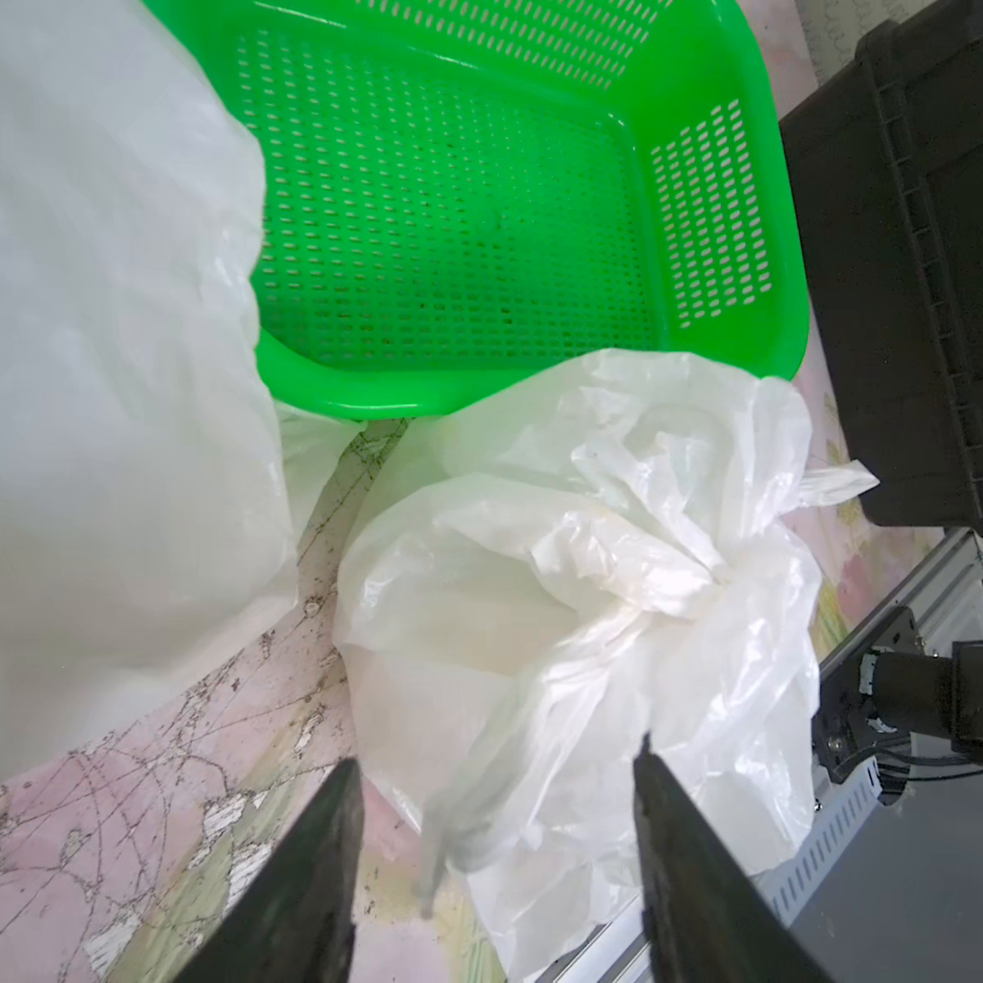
<question>With 5 inches more along my pointing direction, would I still be short of the white bag at x=563, y=547? (yes/no)</question>
<answer>No</answer>
<question>Would the gripper still be short of the green perforated plastic basket at x=530, y=186 after advancing 6 inches in the direction it points? (yes/no)</question>
<answer>Yes</answer>
<question>The gripper must shift which way to line up with the white bag at x=563, y=547, left or right?</question>
<answer>Right</answer>
